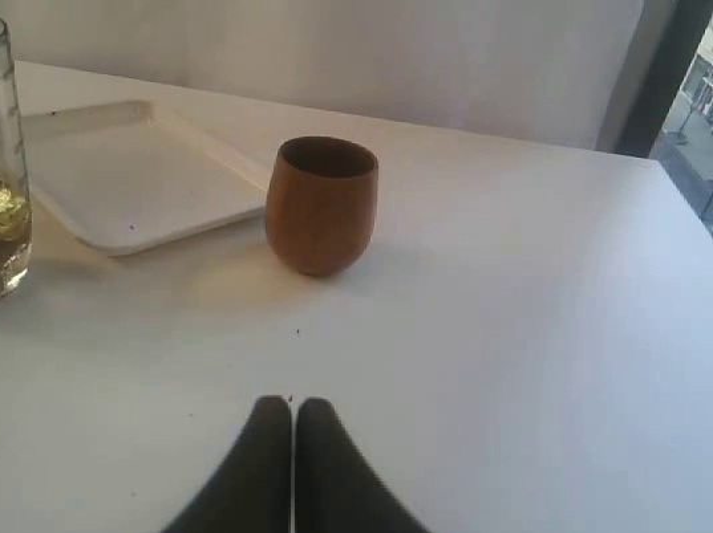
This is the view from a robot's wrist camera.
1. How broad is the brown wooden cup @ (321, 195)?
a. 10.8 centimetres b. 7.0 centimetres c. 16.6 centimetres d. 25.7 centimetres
b. 7.0 centimetres
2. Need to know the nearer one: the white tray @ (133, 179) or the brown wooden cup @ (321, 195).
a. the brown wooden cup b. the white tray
a. the brown wooden cup
